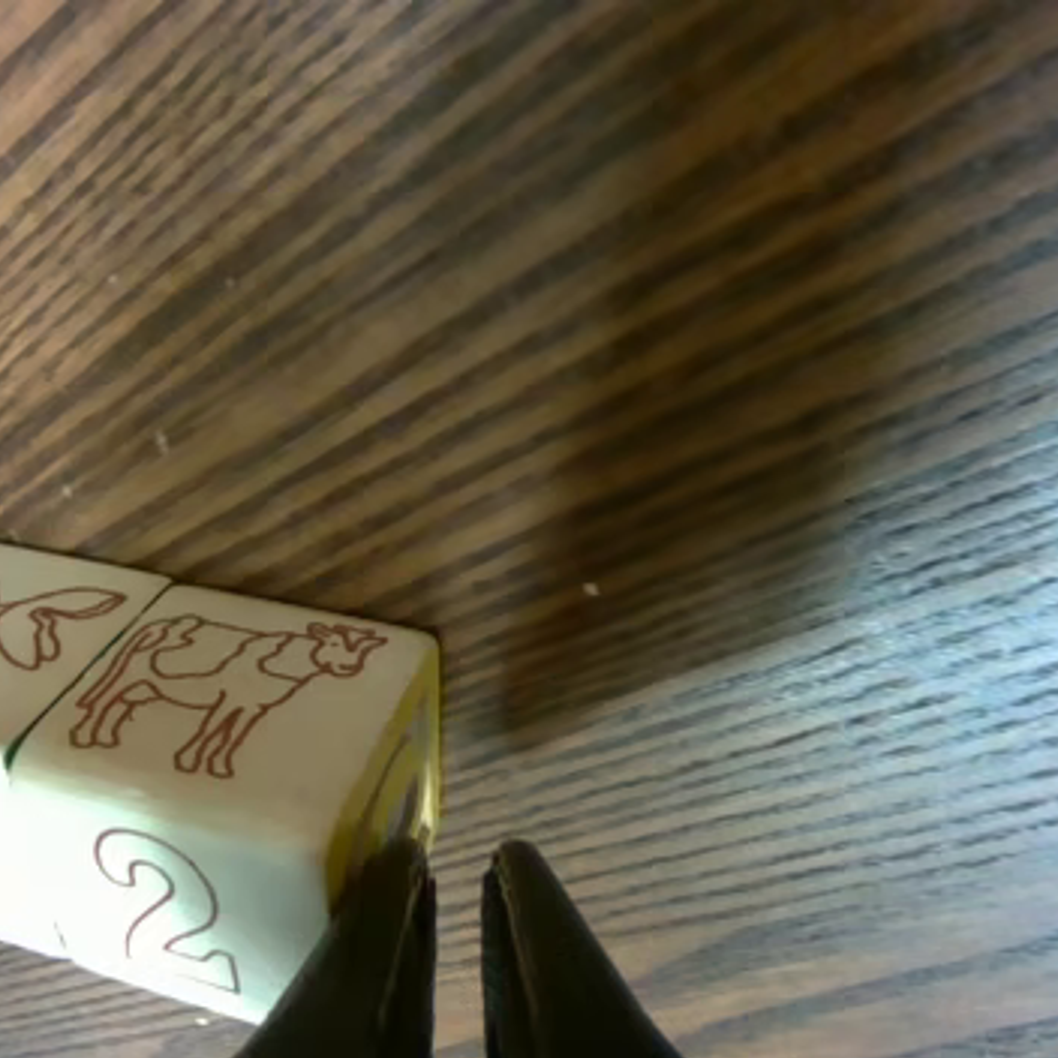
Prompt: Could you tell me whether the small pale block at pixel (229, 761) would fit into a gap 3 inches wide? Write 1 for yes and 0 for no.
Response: 1

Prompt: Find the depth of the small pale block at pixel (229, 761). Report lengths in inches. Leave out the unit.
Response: 3.3

